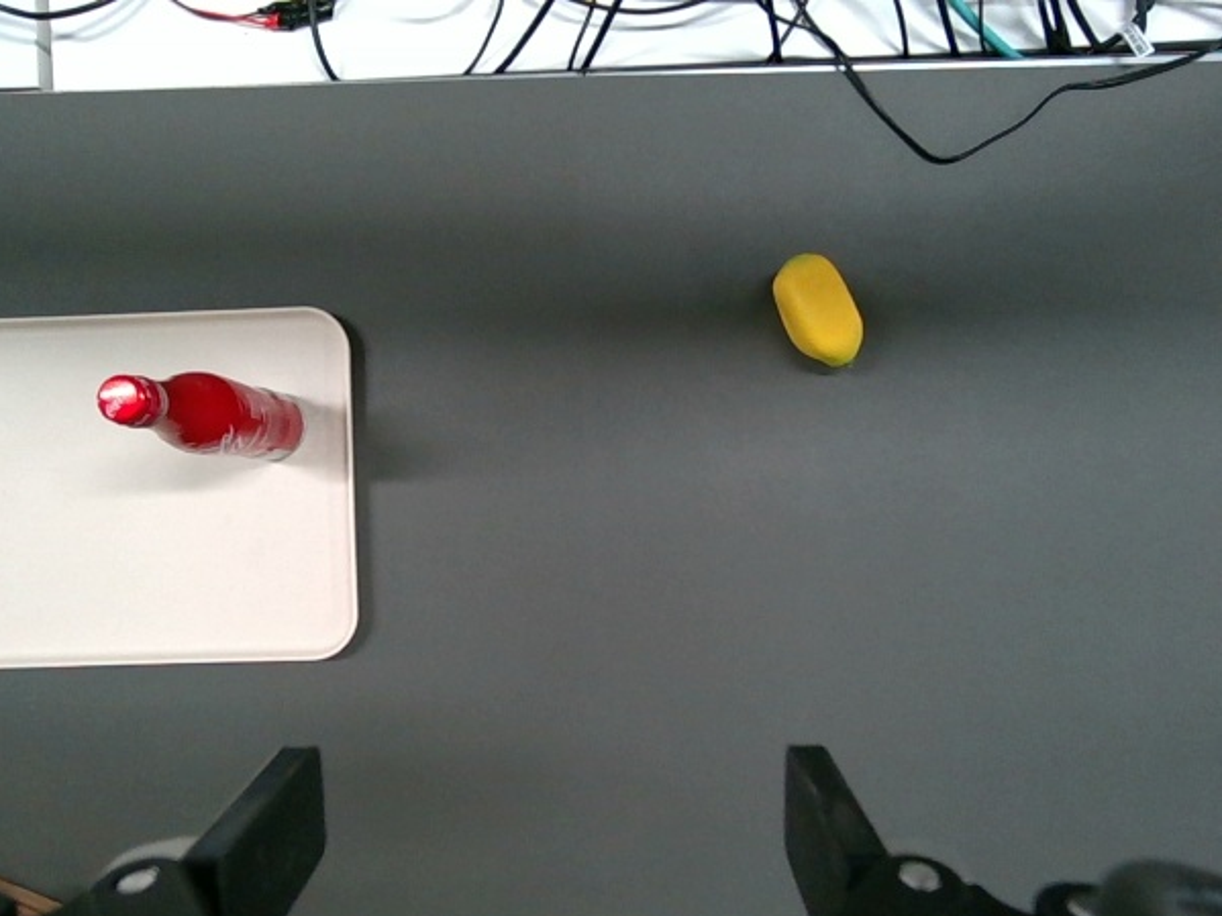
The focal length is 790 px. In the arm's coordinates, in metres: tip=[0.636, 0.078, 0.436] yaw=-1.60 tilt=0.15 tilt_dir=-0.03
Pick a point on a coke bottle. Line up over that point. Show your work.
Coke bottle: at (202, 413)
Spot straight below the gripper: (587, 571)
Offset right in the image: about -0.225 m
Offset up in the image: about 0.110 m
Image right, in the arm's axes = (cos(yaw), sin(yaw)) = (cos(-1.60), sin(-1.60)) = (-0.029, -1.000)
Image up, in the arm's axes = (-sin(yaw), cos(yaw)) = (1.000, -0.029)
Move = offset right * image right + offset up * image up = -0.225 * (-0.029, -1.000) + 0.110 * (1.000, -0.029) = (0.117, 0.222) m
Goal = tip + move = (0.636, 0.078) + (0.117, 0.222) = (0.753, 0.300) m
Distance to move = sqrt(0.117^2 + 0.222^2) = 0.251 m
Lined up before moving (within 0.02 m)? 0.251 >= 0.02, so no
